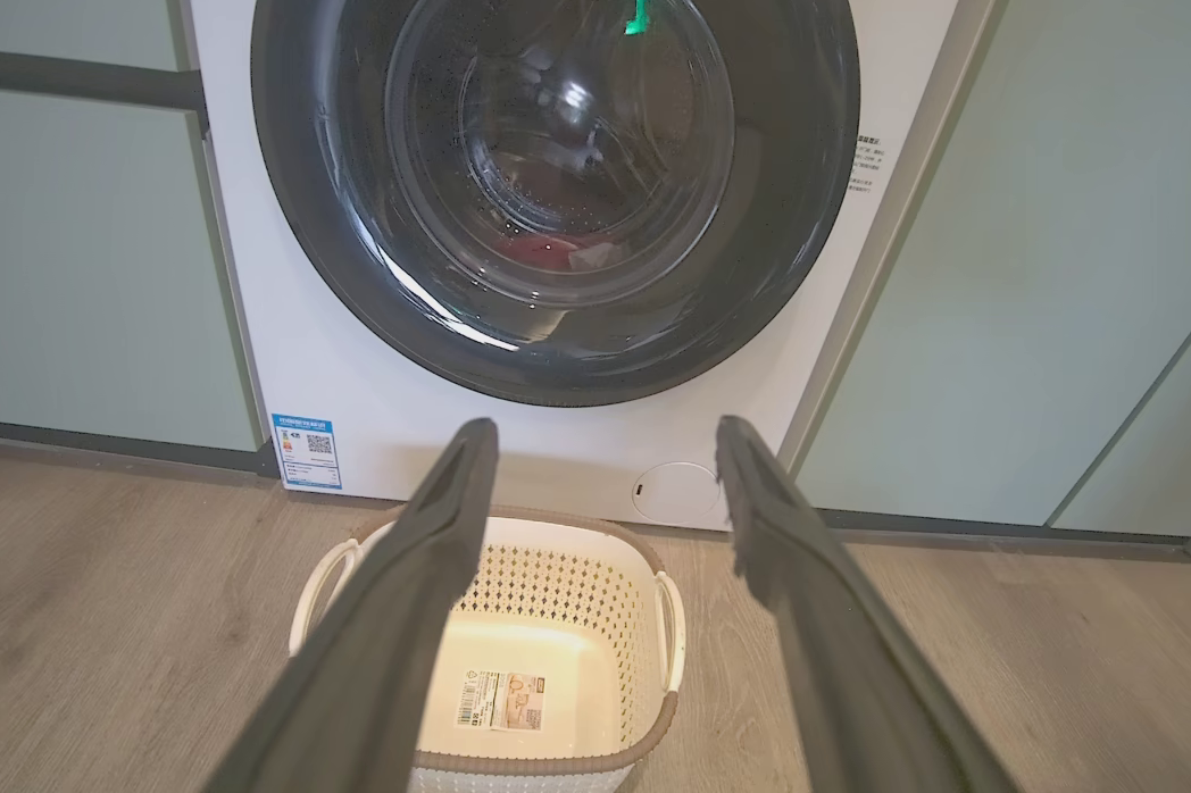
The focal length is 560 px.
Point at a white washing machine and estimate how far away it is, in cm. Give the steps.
Pixel: (558, 164)
Endpoints: (231, 251), (859, 251)
Apparent size = 859 − 231 = 628 px
Physical size ≈ 61.9 cm
Distance = focal length × physical size ÷ apparent size = 560 × 61.9 ÷ 628 = 55.2 cm
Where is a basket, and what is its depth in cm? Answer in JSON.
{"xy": [567, 624], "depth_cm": 62.7}
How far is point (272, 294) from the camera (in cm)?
56.9
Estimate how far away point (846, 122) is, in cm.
46.0
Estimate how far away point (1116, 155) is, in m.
0.524
